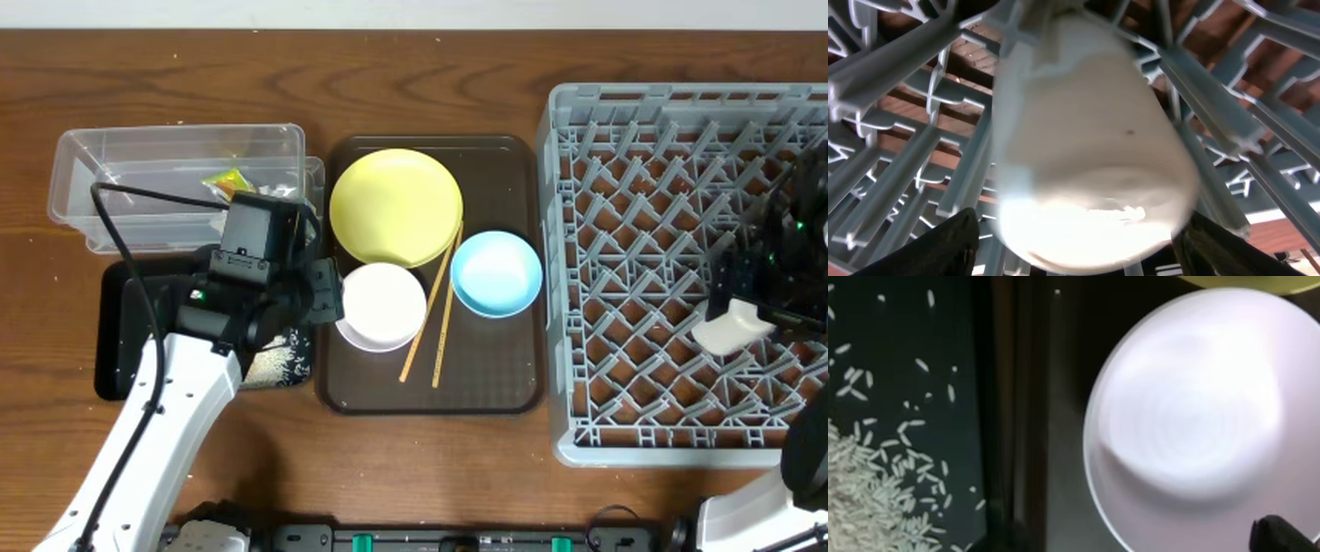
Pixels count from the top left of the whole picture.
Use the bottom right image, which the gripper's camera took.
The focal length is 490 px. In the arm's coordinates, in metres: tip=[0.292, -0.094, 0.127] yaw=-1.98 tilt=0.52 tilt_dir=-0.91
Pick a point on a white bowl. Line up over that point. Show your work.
White bowl: at (1221, 432)
Going straight down, the gripper lands at: (1057, 439)
Error right in the picture ≈ 0.079 m
Error up in the picture ≈ 0.002 m
Picture right, in the arm's axes = (cos(yaw), sin(yaw)) = (cos(-1.98), sin(-1.98)) = (-0.398, -0.917)
Picture up, in the arm's axes = (-sin(yaw), cos(yaw)) = (0.917, -0.398)
Move = error right * picture right + error up * picture up = 0.079 * (-0.398, -0.917) + 0.002 * (0.917, -0.398) = (-0.030, -0.073) m
New position = tip + move = (0.292, -0.094) + (-0.030, -0.073) = (0.262, -0.167) m
Distance to move = sqrt((-0.030)^2 + (-0.073)^2) = 0.079 m
Already lined up (within 0.02 m)? 0.079 >= 0.02, so no
